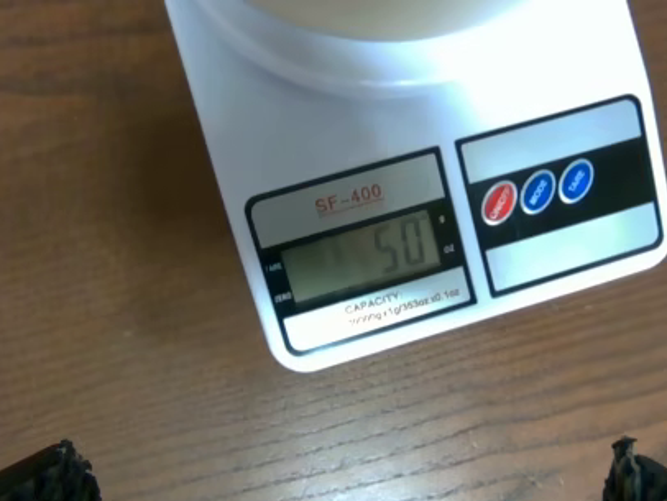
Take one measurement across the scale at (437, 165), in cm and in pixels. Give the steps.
Real size ≈ 14.8 cm
Edges: (221, 191), (645, 71)
Apparent size = sqrt((645 - 221)^2 + (191 - 71)^2) = 441 px
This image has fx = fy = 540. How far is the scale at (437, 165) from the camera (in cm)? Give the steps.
Distance = focal length * real size / apparent size = 540 * 14.8 / 441 = 18.1 cm
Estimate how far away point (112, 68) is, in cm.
18.7
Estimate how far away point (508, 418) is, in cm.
20.1
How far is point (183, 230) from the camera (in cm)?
19.0
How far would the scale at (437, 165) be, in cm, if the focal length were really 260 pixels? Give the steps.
Distance = focal length * real size / apparent size = 260 * 14.8 / 441 = 8.7 cm
